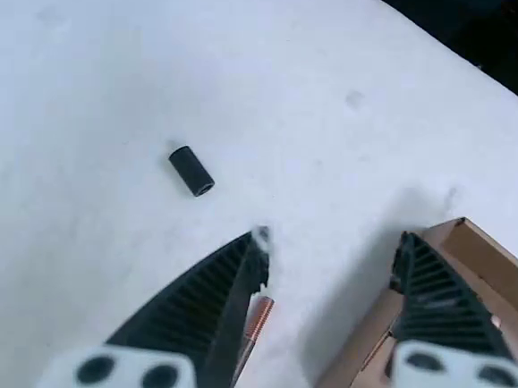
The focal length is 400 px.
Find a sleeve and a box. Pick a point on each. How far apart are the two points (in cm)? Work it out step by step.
Sleeve: at (190, 171), depth ≈ 27.1 cm
Box: at (487, 285), depth ≈ 28.1 cm
Difference across the image ≈ 21.8 cm
Depth difference = 28.1 − 27.1 = 1.0 cm
Distance = √(difference across the image² + depth difference²) = √(21.8² + 1.0²) = 21.8 cm
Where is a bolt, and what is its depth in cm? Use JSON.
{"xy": [258, 317], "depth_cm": 26.0}
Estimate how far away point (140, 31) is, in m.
0.305
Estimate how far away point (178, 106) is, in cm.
29.4
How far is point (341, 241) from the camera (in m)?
0.282
